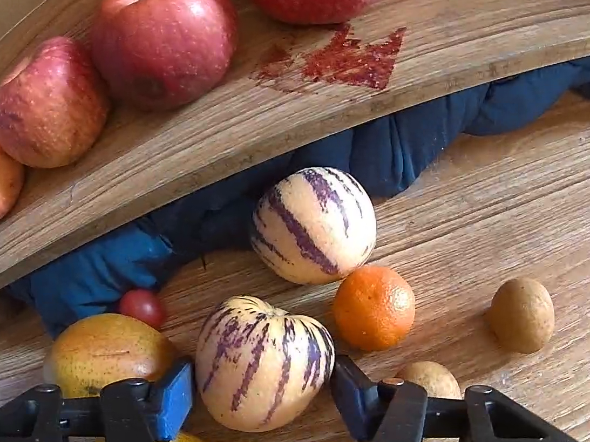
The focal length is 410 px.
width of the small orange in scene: 3.3 cm
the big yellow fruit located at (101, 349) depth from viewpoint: 15.7 cm
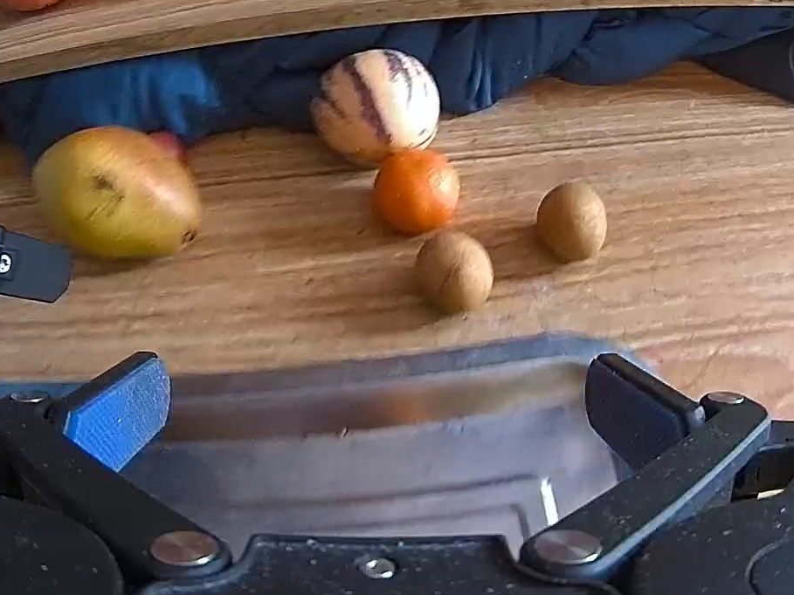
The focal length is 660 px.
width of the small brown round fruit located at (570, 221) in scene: 2.6 cm
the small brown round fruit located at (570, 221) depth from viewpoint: 23.0 cm
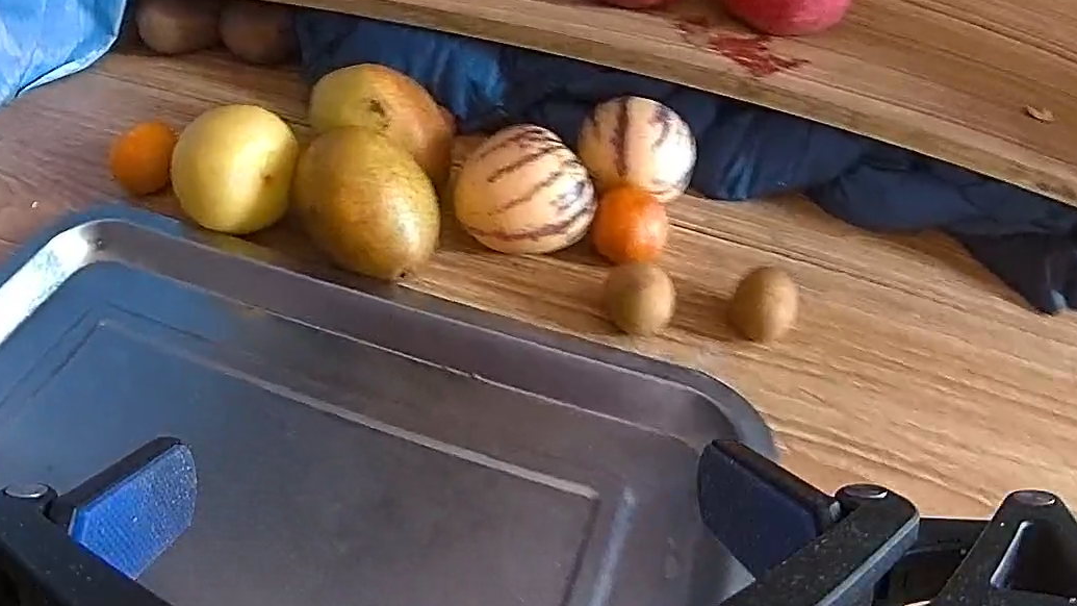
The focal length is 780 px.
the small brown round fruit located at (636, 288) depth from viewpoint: 27.7 cm
